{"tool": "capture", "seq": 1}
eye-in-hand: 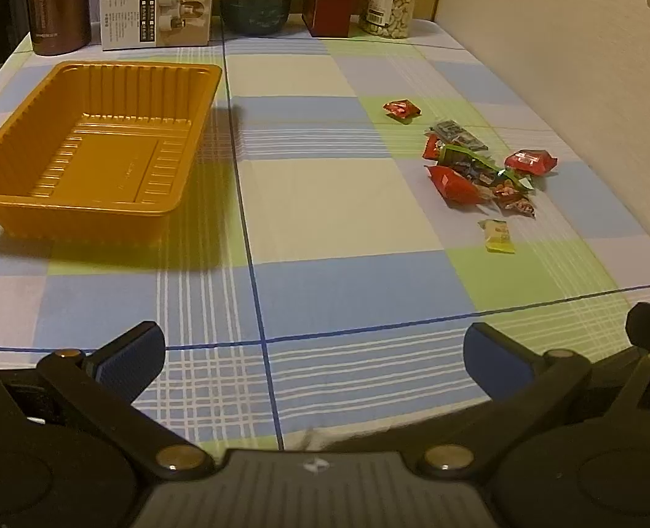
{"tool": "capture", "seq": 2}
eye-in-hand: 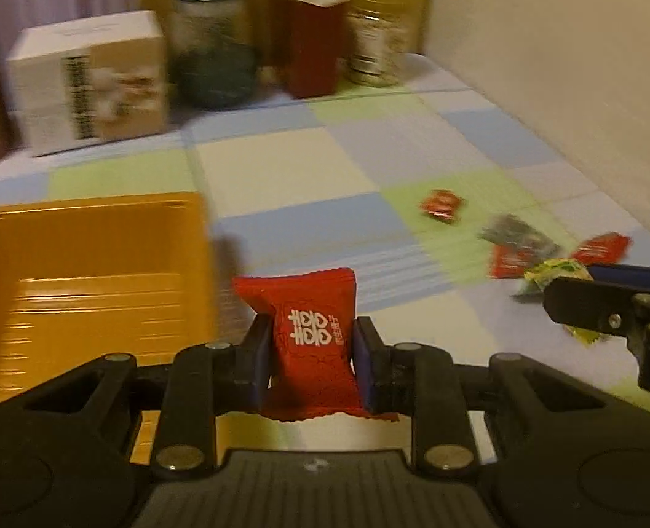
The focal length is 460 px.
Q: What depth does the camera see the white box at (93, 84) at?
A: 456 millimetres
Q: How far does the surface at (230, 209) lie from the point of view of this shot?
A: 446 millimetres
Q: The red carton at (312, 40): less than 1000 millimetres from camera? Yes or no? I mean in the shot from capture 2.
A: Yes
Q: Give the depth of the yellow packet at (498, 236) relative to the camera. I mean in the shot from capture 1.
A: 430 millimetres
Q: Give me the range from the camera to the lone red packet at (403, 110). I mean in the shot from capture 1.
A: 561 millimetres
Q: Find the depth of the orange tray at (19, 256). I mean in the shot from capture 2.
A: 336 millimetres
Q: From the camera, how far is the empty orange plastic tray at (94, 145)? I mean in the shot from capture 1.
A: 462 millimetres
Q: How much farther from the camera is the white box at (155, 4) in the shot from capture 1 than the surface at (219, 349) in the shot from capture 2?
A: 494 millimetres
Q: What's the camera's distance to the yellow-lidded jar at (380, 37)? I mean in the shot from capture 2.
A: 611 millimetres
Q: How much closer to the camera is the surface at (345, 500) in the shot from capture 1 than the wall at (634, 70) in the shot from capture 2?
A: 362 millimetres
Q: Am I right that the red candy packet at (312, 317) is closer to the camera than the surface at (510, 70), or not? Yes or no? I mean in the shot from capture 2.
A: Yes
